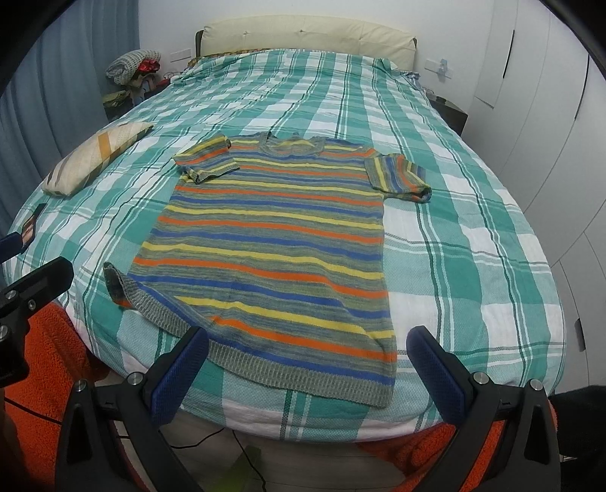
- How far does the camera sit from pixel (186, 319)?
A. 72 centimetres
B. 34 centimetres
C. 50 centimetres
D. 24 centimetres
- D.
- camera to the bed at (473, 265) distance pls
A. 164 centimetres
B. 31 centimetres
C. 55 centimetres
D. 95 centimetres
- B.
- Quick one: depth of the shirt at (273, 242)?
A. 16 centimetres
B. 62 centimetres
C. 32 centimetres
- C.
